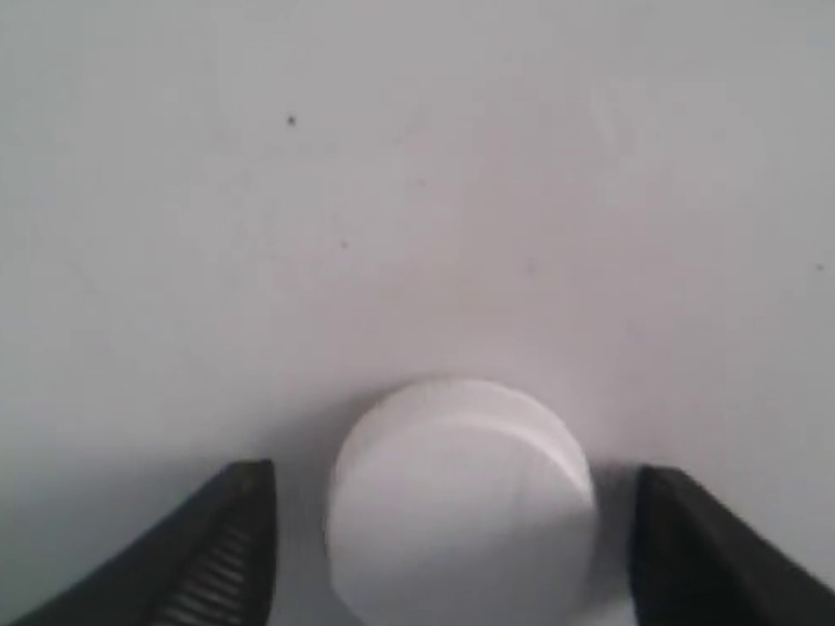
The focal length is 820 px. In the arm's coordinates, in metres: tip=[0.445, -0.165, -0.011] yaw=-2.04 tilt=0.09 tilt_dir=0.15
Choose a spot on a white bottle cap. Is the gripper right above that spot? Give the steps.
White bottle cap: pixel (459, 519)
Where the gripper would land: (467, 525)
Error right in the picture: about 0.000 m
Error up in the picture: about 0.007 m
Picture right, in the arm's axes = (cos(yaw), sin(yaw)) = (cos(-2.04), sin(-2.04)) = (-0.452, -0.892)
Picture up, in the arm's axes = (-sin(yaw), cos(yaw)) = (0.892, -0.452)
Move = error right * picture right + error up * picture up = 0.000 * (-0.452, -0.892) + 0.007 * (0.892, -0.452) = (0.006, -0.003) m
Target = tip + move = (0.445, -0.165) + (0.006, -0.003) = (0.451, -0.168) m
Distance to move = sqrt(0.006^2 + (-0.003)^2) = 0.007 m
Lined up (within 0.02 m)? 0.007 < 0.02, so yes
